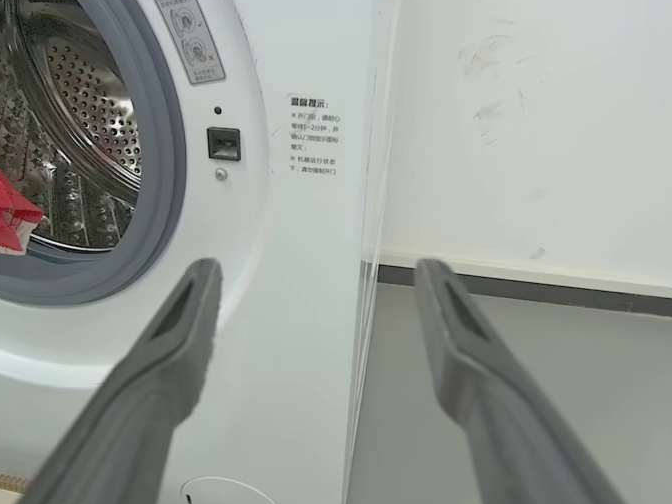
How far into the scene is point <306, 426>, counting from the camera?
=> 43.0 centimetres
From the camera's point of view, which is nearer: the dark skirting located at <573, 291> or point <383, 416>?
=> point <383, 416>
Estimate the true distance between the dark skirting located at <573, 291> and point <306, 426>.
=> 73.0 centimetres
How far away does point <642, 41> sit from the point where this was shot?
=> 75.9 centimetres
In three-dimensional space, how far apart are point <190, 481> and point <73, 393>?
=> 15.0 centimetres
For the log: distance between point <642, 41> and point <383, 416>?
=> 69.2 centimetres
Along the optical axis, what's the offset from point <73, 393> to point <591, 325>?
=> 49.6 centimetres
